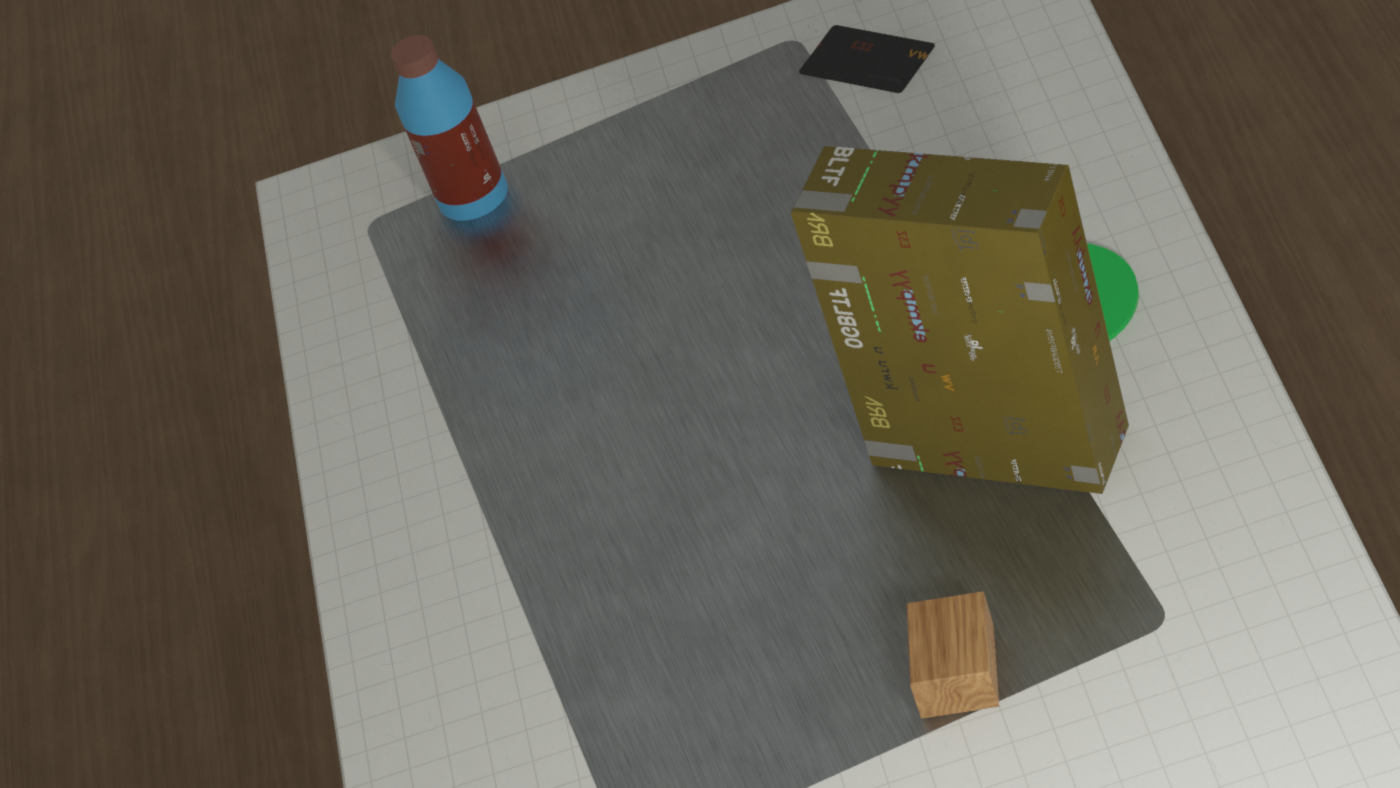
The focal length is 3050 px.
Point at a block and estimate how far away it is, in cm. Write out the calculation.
Pixel: (952, 655)
Endpoints: (943, 598), (960, 712)
Apparent size = √((960 − 943)² + (712 − 598)²) = 115 px
True size ≈ 6.8 cm
Distance from the camera = focal length × true size / apparent size = 3050 × 6.8 / 115 = 180.3 cm
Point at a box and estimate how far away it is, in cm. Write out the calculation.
Pixel: (964, 315)
Endpoints: (835, 349), (1096, 289)
Apparent size = √((1096 − 835)² + (349 − 289)²) = 268 px
True size ≈ 16.2 cm
Distance from the camera = focal length × true size / apparent size = 3050 × 16.2 / 268 = 184.4 cm
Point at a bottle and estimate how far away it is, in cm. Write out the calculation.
Pixel: (446, 132)
Endpoints: (410, 141), (477, 113)
Apparent size = √((477 − 410)² + (141 − 113)²) = 73 px
True size ≈ 5.0 cm
Distance from the camera = focal length × true size / apparent size = 3050 × 5.0 / 73 = 208.9 cm
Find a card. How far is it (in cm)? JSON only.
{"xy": [867, 58], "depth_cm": 217.2}
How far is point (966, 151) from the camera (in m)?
2.080
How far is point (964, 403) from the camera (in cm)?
182.0
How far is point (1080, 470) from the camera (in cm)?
182.7
